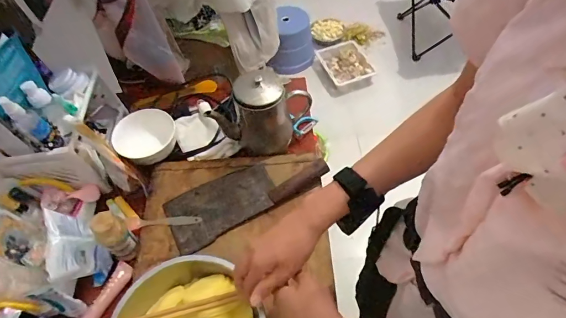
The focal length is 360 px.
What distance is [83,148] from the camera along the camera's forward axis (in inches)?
26.70

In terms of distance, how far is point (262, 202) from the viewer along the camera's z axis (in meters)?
0.669

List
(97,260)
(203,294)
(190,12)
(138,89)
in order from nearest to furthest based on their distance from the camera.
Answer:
(203,294) < (97,260) < (138,89) < (190,12)

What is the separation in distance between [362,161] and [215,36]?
1104 millimetres

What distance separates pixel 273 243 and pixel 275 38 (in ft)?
4.087

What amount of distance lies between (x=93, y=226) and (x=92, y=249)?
0.064m

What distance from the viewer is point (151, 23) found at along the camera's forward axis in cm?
82.2

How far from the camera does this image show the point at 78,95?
0.710m

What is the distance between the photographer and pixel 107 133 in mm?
818

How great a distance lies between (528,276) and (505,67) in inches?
4.88

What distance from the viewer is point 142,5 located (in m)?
0.764

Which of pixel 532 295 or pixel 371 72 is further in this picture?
pixel 371 72

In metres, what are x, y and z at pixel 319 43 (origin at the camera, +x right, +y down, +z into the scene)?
(0.209, -0.655, 2.054)

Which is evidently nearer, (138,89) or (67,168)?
(67,168)

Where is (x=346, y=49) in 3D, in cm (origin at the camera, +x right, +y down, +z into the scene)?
(36.3, -62.4, 205.7)

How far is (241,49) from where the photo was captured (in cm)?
136.6

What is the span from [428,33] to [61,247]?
6.542 feet

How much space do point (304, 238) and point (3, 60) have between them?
572mm

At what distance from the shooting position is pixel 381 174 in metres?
0.443

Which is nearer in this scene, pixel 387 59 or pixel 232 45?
pixel 232 45

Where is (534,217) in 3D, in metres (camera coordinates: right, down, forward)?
(0.129, 0.030, 0.186)

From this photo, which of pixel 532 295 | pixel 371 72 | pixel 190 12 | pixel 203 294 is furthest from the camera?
pixel 371 72

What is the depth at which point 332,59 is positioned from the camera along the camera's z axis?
2.009 metres
